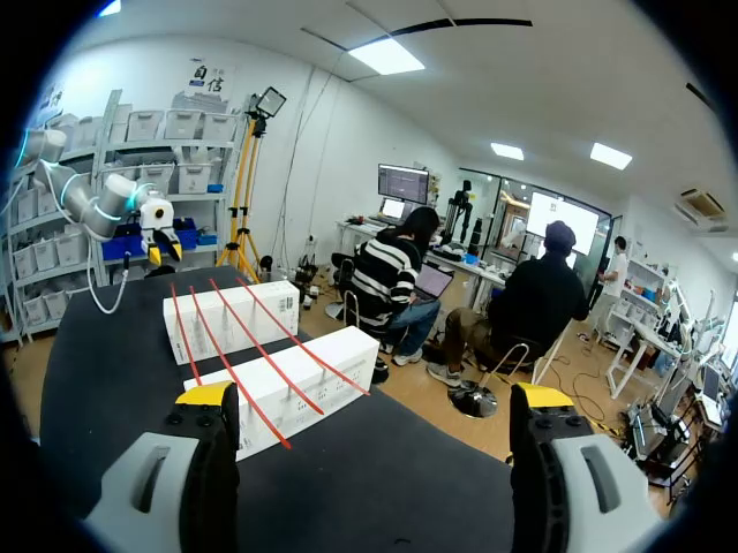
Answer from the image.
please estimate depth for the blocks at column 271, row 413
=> About 234mm.
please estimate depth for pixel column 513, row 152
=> About 3488mm.
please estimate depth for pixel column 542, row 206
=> About 1553mm.
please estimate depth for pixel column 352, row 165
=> About 3110mm.
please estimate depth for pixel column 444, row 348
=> About 1549mm.
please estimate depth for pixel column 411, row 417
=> About 356mm.
